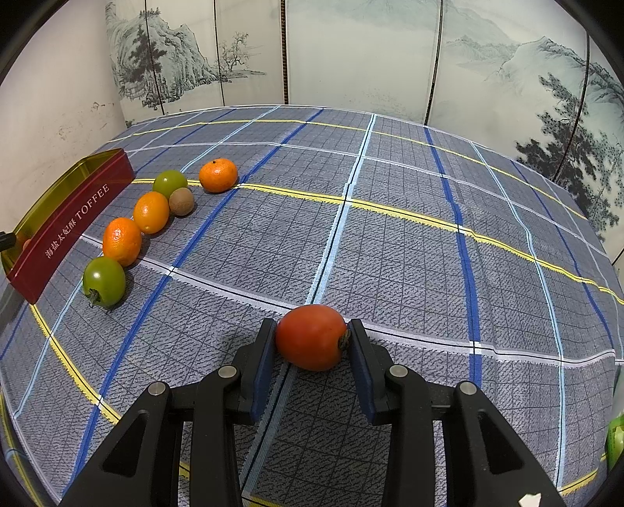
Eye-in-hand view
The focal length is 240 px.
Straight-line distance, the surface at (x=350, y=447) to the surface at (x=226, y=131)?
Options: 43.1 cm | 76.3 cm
43.1 cm
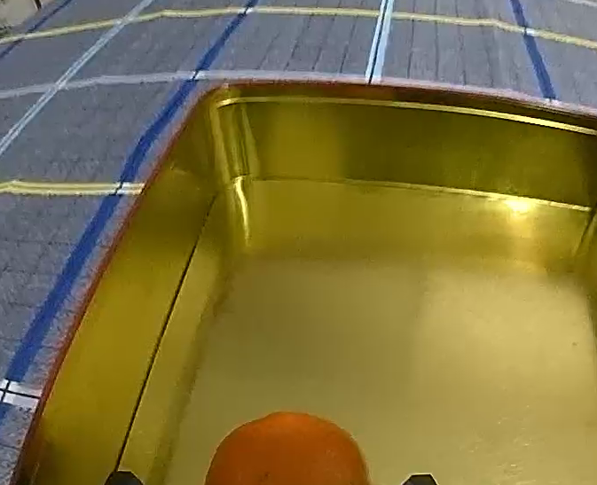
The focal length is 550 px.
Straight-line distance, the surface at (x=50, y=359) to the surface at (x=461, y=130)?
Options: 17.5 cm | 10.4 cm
17.5 cm
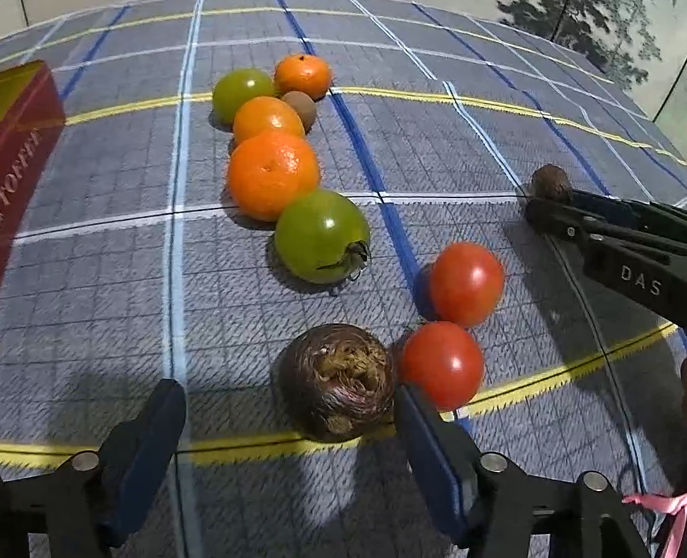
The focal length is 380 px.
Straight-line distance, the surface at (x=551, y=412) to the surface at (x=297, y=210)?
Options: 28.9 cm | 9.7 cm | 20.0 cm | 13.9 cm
13.9 cm
